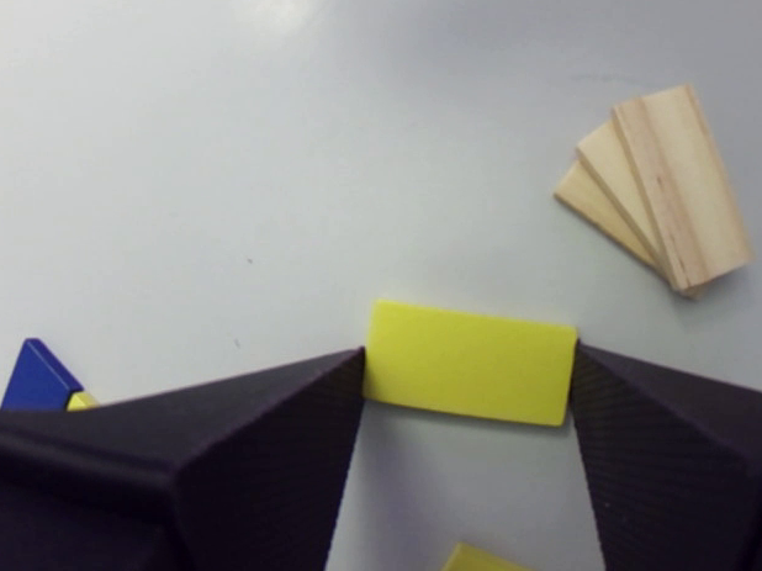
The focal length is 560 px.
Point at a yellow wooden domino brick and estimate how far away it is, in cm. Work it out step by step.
Location: (467, 364)
Edge pixels: (366, 350), (570, 378)
Size in the image = √((570 − 366)² + (378 − 350)²) = 206 px
True size ≈ 4.2 cm
Distance = focal length × true size ÷ size in the image = 560 × 4.2 ÷ 206 = 11.4 cm
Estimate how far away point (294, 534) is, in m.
0.084
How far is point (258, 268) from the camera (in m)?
0.119
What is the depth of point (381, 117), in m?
0.123
